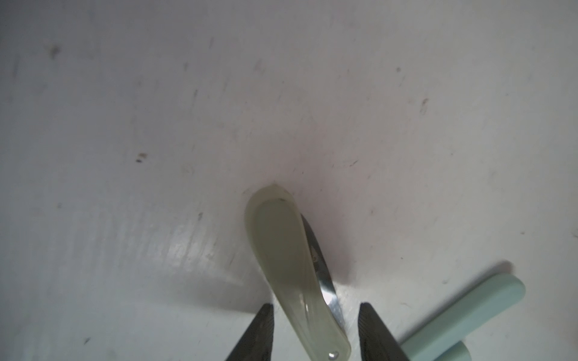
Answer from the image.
Question: The grey-green knife at (x=281, y=250) is how far from the camera?
A: 58 millimeters
B: 83 millimeters
Answer: B

Question: Is it more than 100 millimeters from the camera to pixel (x=171, y=55)?
A: Yes
B: No
Answer: B

Question: What's the camera depth reading for pixel (x=365, y=192)?
A: 29 millimeters
B: 94 millimeters
C: 168 millimeters
D: 52 millimeters
Answer: B

Question: What's the range from the camera to pixel (x=424, y=12)?
A: 79 millimeters
B: 49 millimeters
C: 126 millimeters
D: 202 millimeters
Answer: A

Question: Let me know the depth of pixel (x=392, y=26).
A: 162 millimeters
B: 78 millimeters
C: 335 millimeters
Answer: B

Question: Please verify whether the lens is less than 35 millimeters from pixel (x=279, y=258).
A: Yes
B: No
Answer: B

Question: what is distance of pixel (x=537, y=91) to the camera
A: 98 millimeters
B: 58 millimeters
Answer: A

